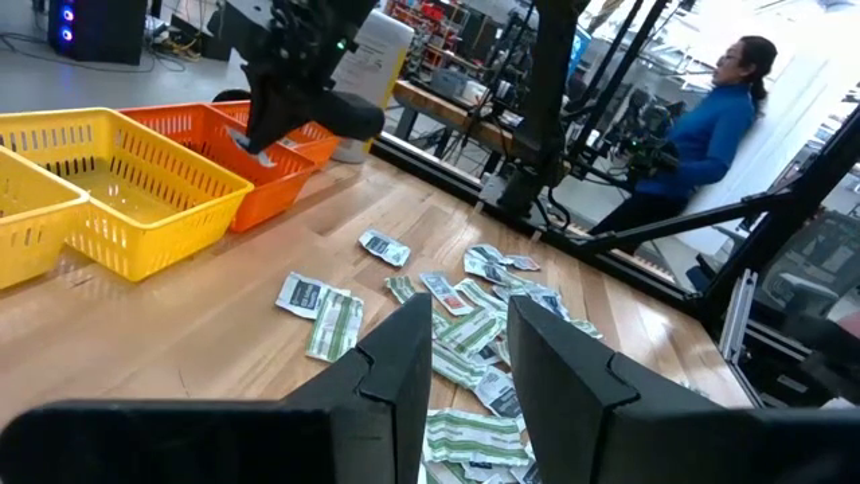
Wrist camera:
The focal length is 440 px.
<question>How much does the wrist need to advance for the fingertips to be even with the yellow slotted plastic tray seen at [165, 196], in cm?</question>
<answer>About 27.4 centimetres, forward only.</answer>
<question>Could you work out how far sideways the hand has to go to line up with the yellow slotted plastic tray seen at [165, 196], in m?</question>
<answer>Just about 0.245 metres left.</answer>
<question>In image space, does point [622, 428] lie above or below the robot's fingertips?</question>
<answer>In the camera image, point [622, 428] is below the robot's fingertips.</answer>
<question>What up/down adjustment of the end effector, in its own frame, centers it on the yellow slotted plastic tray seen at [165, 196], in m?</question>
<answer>It's 0.033 metres down in the gripper's frame.</answer>
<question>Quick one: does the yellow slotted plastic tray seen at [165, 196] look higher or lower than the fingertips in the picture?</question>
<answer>The yellow slotted plastic tray seen at [165, 196] is higher in the picture.</answer>
